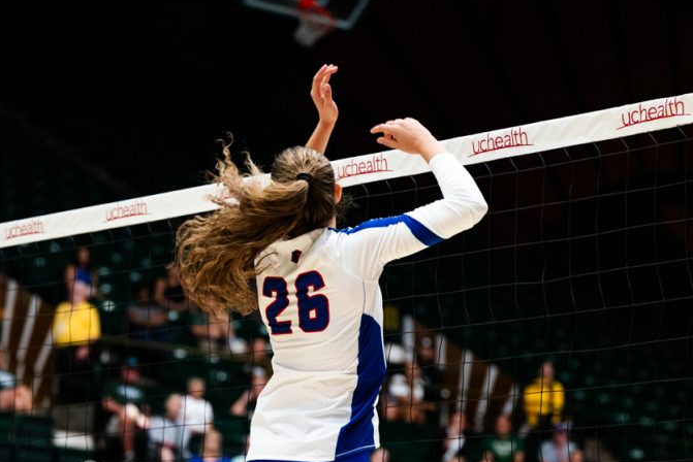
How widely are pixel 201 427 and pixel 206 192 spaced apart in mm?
8532

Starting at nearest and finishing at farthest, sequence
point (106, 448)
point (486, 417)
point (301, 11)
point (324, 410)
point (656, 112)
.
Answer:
1. point (324, 410)
2. point (656, 112)
3. point (106, 448)
4. point (486, 417)
5. point (301, 11)

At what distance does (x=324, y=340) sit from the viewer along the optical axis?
4.45 metres

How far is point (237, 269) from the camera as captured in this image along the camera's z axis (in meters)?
4.56

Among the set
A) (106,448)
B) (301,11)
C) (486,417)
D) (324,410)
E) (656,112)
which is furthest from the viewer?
(301,11)

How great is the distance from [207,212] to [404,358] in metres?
10.7

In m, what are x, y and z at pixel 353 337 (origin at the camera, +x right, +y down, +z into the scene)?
(0.02, 0.33, 4.46)

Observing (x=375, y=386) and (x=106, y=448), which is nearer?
(x=375, y=386)

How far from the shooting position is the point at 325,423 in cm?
439

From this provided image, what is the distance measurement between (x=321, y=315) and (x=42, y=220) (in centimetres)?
344

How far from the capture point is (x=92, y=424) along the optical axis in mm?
16620

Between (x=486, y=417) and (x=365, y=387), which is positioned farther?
(x=486, y=417)

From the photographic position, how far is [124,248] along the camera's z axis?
66.1 feet

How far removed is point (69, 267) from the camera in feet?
53.9

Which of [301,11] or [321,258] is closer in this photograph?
[321,258]

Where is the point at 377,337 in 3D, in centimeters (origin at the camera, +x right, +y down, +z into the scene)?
(10, 34, 455)

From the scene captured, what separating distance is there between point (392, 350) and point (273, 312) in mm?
13510

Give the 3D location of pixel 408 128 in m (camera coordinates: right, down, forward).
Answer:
(0.20, -0.34, 4.69)

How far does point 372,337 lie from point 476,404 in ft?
45.4

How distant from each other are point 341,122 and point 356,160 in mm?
16473

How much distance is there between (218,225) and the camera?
4560 mm

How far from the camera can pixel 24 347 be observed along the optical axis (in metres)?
16.7

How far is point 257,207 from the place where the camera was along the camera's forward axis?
4438 millimetres
